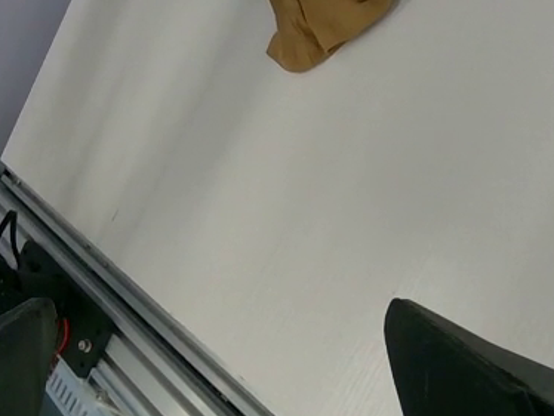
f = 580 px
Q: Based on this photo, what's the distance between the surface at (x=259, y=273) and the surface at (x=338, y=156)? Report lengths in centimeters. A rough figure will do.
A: 12 cm.
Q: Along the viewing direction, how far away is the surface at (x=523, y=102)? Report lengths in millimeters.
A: 405 mm.
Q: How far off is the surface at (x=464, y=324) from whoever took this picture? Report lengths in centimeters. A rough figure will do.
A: 39 cm.
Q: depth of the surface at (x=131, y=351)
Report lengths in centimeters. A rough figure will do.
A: 56 cm.
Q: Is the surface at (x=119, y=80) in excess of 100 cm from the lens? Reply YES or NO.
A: NO.
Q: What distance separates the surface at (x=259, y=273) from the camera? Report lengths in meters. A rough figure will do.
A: 0.49 m.
